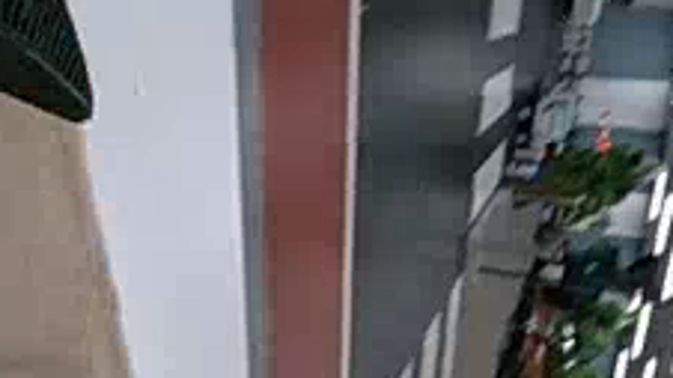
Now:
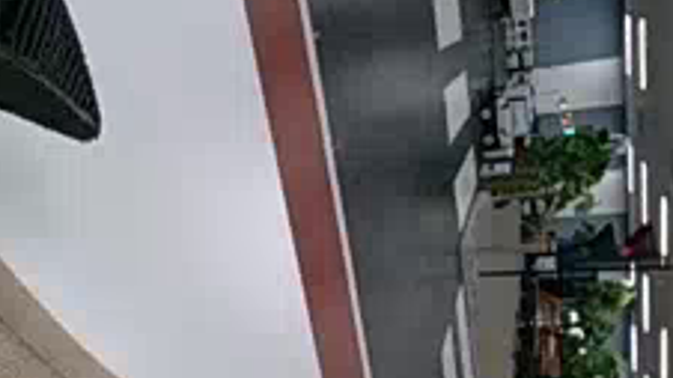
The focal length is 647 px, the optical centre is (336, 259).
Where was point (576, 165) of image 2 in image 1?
[601, 182]
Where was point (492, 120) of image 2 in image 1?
[529, 121]
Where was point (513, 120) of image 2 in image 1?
[551, 125]
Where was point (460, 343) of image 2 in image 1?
[446, 331]
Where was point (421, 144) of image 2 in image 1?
[448, 132]
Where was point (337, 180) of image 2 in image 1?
[355, 150]
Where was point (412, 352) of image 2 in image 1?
[396, 329]
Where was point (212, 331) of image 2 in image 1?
[151, 263]
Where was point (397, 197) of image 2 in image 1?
[413, 178]
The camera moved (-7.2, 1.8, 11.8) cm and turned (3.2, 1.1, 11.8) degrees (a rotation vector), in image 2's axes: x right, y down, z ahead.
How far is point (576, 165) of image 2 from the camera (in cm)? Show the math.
Match in image 1: (601, 182)
Lens distortion: small
Corrected for the turn = (601, 182) rotated by (-3.2, -1.1, -11.8) degrees = (568, 168)
Parallax in x = 568 - 576 = -8 px, too small to triangulate
Depth by eye: about 895.3 cm
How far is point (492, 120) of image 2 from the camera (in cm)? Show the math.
Match in image 1: (529, 121)
Lens distortion: small
Corrected for the turn = (529, 121) rotated by (-3.2, -1.1, -11.8) degrees = (485, 124)
Parallax in x = 485 - 492 = -7 px, too small to triangulate
Depth by eye: about 938.0 cm
